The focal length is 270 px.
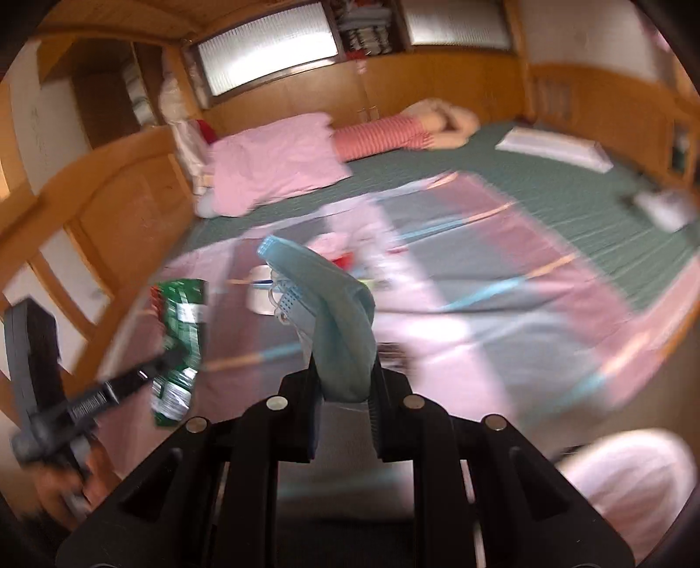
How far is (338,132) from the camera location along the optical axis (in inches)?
39.26

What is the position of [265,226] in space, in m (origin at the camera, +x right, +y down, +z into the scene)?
(-0.234, -0.165, 0.740)

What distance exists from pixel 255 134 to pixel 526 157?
1.072m

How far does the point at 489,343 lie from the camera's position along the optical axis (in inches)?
11.96

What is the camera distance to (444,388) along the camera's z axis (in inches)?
11.01

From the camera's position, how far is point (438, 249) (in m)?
0.469

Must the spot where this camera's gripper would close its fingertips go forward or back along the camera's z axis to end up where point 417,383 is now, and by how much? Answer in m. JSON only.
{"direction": "forward", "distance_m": 0.165}

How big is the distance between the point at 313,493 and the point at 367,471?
64mm

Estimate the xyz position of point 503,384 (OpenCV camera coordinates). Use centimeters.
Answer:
(18.2, 11.7, 25.8)

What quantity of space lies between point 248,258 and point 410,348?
451 millimetres

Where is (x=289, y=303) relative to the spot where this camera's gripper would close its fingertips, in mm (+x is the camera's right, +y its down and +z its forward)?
(-30, -27, 6)

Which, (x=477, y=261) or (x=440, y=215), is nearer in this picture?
(x=477, y=261)

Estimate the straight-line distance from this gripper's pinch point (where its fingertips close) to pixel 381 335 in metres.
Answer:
0.240

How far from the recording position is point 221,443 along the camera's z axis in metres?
0.061

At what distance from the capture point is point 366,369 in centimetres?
9.8

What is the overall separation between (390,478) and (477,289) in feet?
0.948

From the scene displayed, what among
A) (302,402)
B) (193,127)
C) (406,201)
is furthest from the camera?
(193,127)

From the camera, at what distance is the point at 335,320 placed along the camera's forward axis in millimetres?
108

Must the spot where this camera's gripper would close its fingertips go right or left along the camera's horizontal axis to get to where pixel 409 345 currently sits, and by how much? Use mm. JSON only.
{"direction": "right", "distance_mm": 80}

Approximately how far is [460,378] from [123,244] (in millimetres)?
828

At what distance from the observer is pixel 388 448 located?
2.44 inches

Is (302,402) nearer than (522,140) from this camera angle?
Yes

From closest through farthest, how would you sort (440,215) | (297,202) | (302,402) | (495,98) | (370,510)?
(302,402) < (370,510) < (440,215) < (297,202) < (495,98)

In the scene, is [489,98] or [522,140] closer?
[522,140]

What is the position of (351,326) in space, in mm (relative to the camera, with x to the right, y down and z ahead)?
(2, 16, 102)

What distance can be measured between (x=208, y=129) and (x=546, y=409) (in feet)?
5.131

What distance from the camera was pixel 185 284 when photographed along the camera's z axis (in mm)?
200
